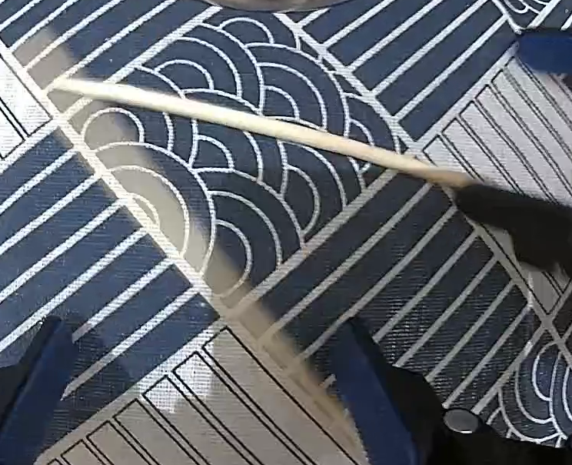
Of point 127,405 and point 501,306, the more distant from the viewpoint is point 501,306.
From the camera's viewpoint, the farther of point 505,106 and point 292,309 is point 505,106.
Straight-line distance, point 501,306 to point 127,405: 4.6 in.
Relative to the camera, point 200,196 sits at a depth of 5.1 in.
